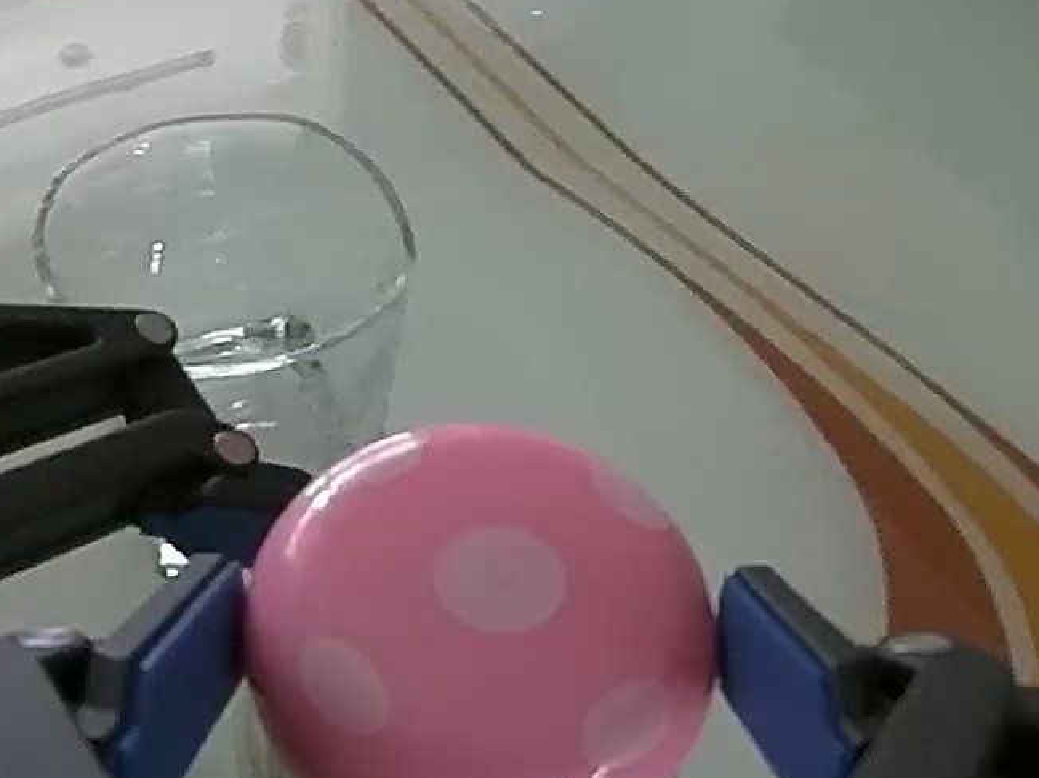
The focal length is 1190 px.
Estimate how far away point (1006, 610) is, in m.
0.34
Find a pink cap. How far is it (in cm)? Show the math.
Pixel: (479, 641)
Edge pixels: (252, 689), (711, 605)
Size in the image = √((711 − 252)² + (689 − 605)²) = 467 px
Actual size ≈ 5.5 cm
Distance from the camera = focal length × actual size / size in the image = 1190 × 5.5 / 467 = 14.0 cm
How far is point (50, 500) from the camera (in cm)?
17.9
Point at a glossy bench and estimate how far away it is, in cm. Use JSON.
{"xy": [791, 84], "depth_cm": 52.0}
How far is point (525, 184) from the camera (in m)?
0.45
